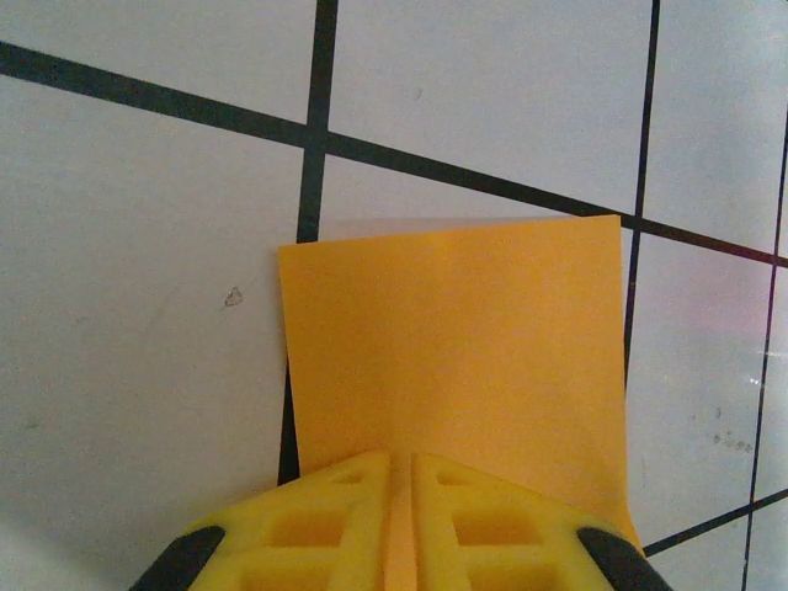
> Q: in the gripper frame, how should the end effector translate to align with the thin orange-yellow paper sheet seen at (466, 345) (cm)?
right 1.4 cm, then up 1.7 cm
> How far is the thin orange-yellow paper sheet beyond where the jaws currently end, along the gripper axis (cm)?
2.1 cm
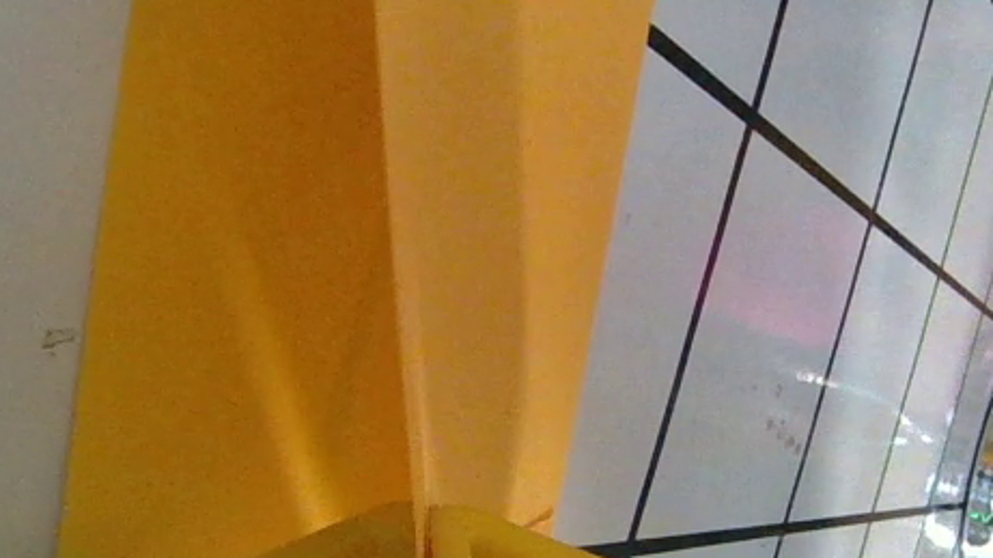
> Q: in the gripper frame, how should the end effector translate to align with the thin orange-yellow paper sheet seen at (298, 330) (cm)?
left 1.6 cm, then up 1.3 cm
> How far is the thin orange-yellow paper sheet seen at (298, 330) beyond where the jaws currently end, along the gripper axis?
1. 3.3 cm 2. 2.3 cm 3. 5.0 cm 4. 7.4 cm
2.
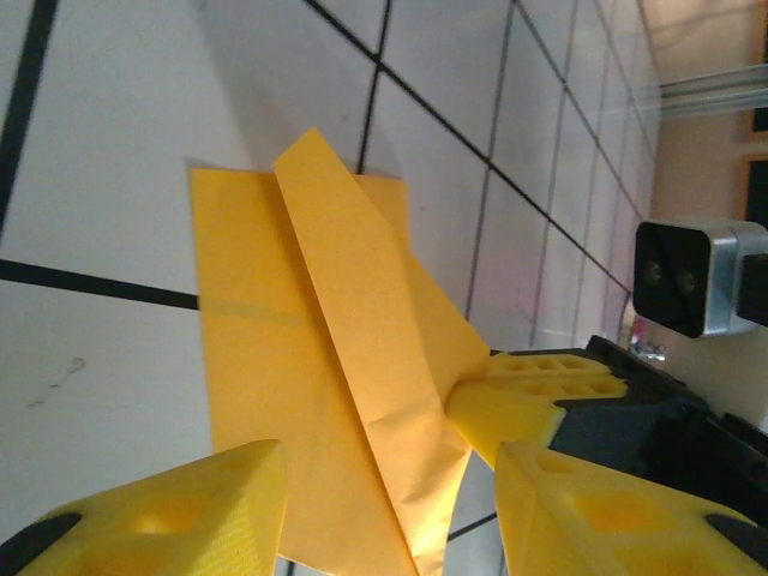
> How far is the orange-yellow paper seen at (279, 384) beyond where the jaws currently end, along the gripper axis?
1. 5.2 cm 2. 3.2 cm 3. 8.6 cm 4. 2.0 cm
1.
